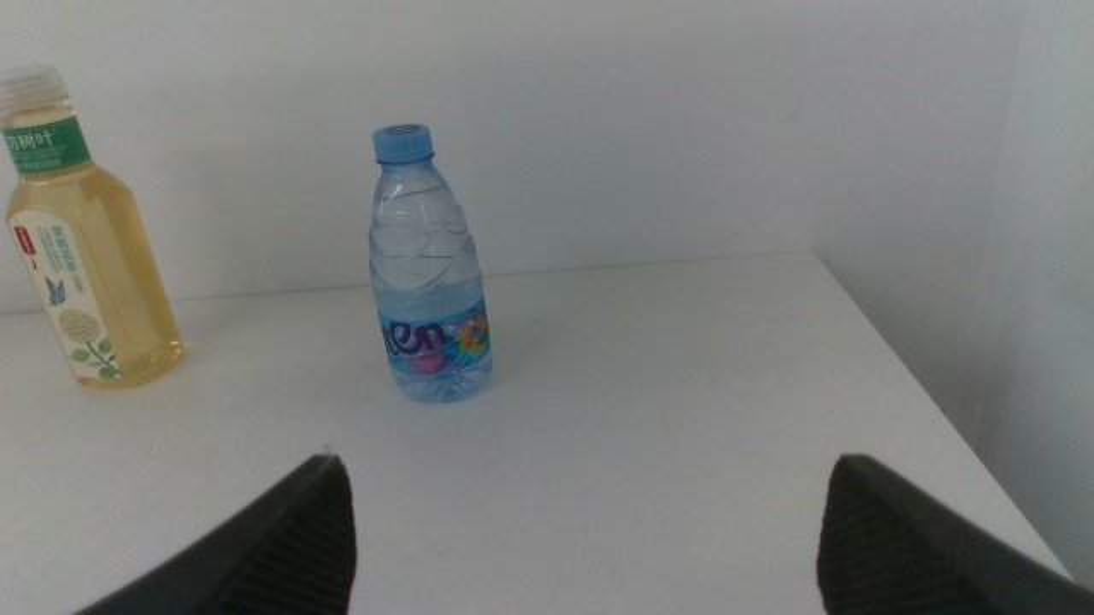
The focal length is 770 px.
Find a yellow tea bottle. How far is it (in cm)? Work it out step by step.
Pixel: (76, 231)
Endpoints: (13, 77), (144, 383)
Size in pixels = sqrt((144 - 13)**2 + (383 - 77)**2) = 333 px
Physical size ~ 20.6 cm
Depth = focal length * physical size / size in pixels = 770 * 20.6 / 333 = 47.6 cm
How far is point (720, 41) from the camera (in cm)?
57.2
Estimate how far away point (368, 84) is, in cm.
58.3
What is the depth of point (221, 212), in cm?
62.9
